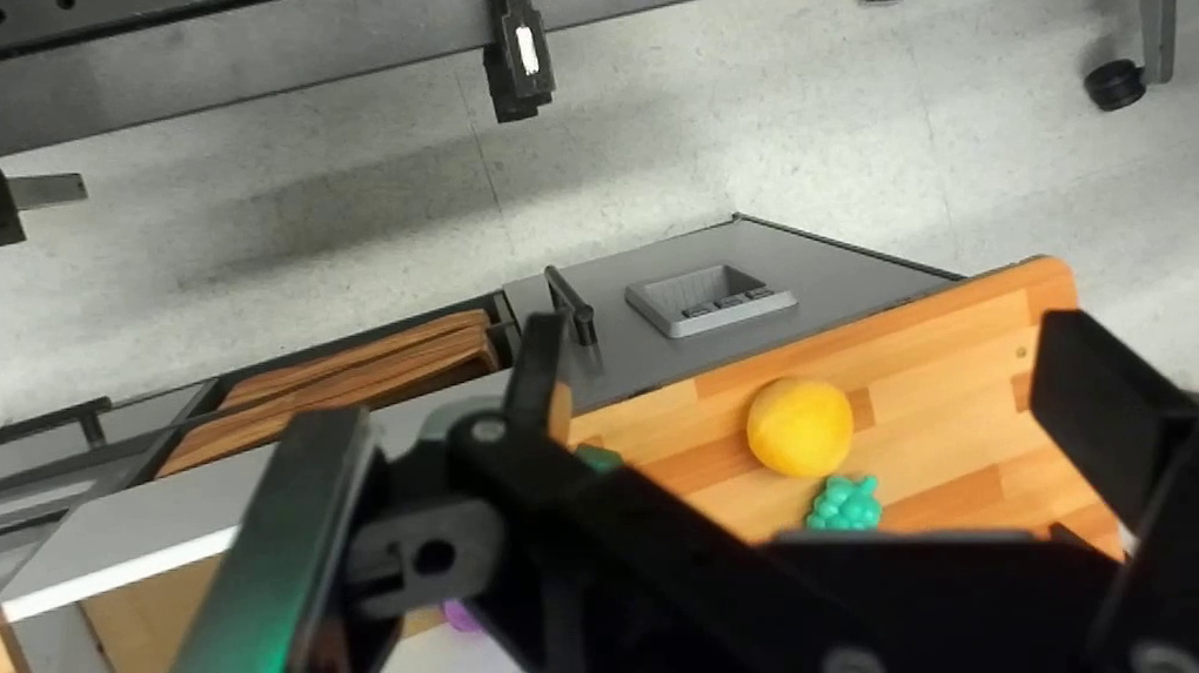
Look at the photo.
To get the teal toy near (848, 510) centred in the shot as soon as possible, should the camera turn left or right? Right.
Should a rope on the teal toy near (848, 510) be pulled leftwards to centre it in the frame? Yes.
